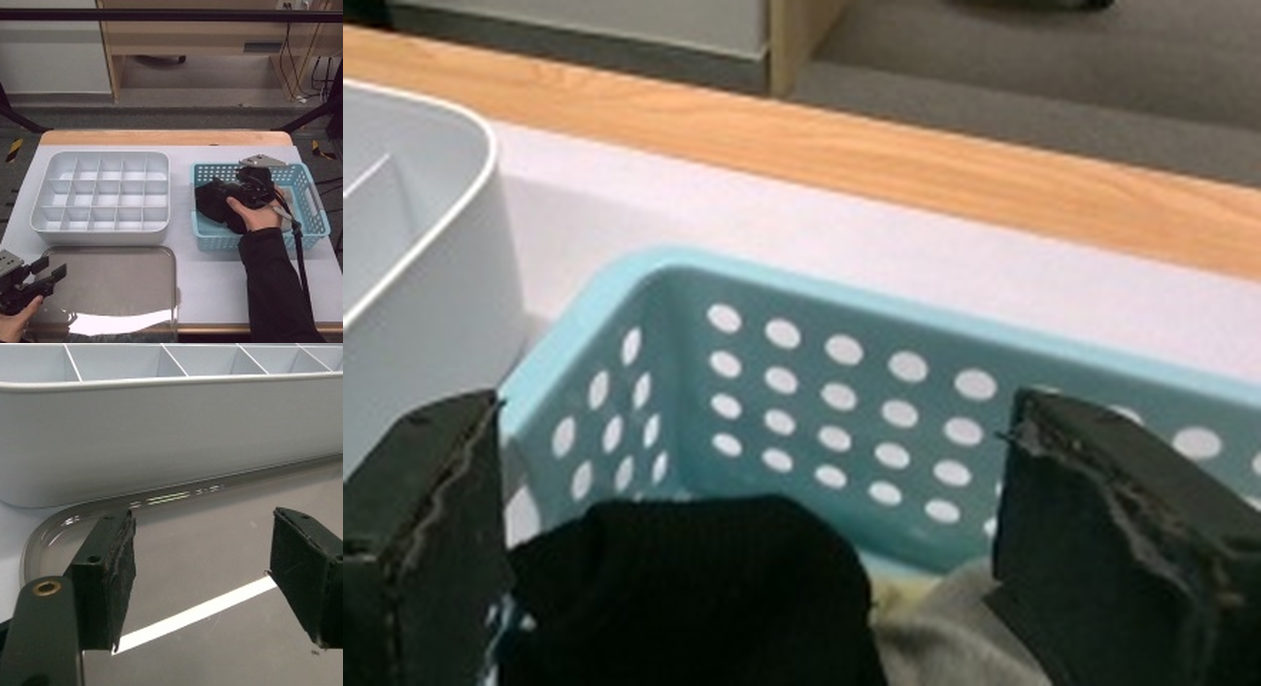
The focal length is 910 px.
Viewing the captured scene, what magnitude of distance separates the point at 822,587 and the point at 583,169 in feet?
0.809

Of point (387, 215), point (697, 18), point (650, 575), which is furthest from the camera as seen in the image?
point (697, 18)

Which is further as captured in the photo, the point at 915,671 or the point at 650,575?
the point at 915,671

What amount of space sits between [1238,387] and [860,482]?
0.090 meters

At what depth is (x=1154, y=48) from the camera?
1654mm

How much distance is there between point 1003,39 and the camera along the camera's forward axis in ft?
5.488

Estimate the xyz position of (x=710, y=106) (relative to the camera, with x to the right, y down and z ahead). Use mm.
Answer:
(-46, -115, 451)

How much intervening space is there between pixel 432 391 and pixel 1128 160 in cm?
134.2

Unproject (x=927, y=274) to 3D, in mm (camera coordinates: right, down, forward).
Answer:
(44, -24, 338)

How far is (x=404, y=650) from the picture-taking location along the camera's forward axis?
6.6 cm

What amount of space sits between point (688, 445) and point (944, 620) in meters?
0.088

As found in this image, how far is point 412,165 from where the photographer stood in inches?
11.40

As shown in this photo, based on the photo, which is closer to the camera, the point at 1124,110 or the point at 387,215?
the point at 387,215

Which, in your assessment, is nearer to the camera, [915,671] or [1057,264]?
[915,671]

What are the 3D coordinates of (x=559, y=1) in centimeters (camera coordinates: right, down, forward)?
(-42.1, -58.9, 156.2)

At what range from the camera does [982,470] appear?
8.77 inches

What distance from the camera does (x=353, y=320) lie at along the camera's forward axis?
0.205 metres

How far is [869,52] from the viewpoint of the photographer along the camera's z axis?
1.650m

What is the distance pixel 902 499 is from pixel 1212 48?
1644mm

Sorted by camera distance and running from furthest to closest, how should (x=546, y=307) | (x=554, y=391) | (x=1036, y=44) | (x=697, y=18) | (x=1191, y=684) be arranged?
(x=1036, y=44) → (x=697, y=18) → (x=546, y=307) → (x=554, y=391) → (x=1191, y=684)

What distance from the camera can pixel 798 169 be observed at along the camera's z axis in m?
0.414

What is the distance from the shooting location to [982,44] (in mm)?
1666

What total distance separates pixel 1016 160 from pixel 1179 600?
36.4cm
